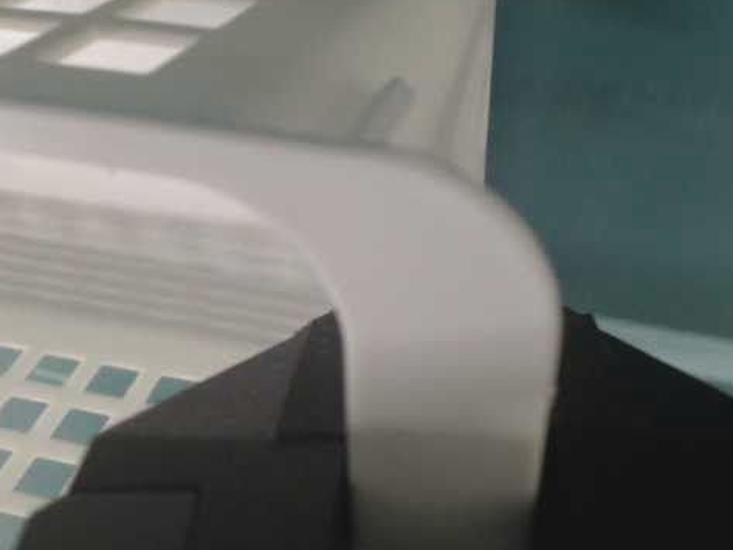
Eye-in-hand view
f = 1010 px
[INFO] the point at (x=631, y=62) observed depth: 7 inches
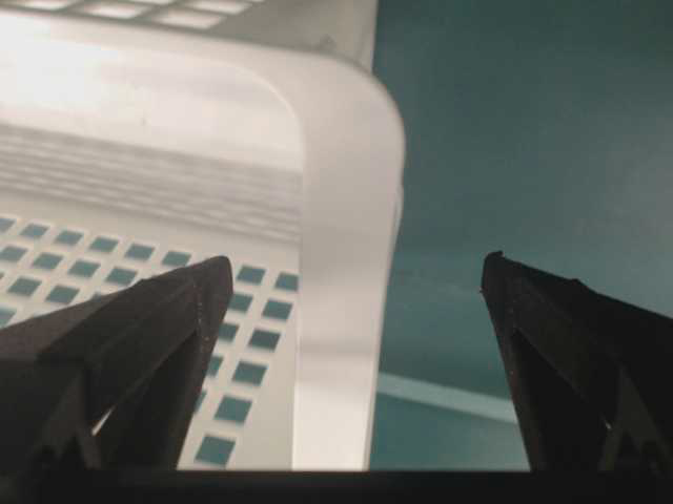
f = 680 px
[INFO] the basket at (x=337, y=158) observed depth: 4 inches
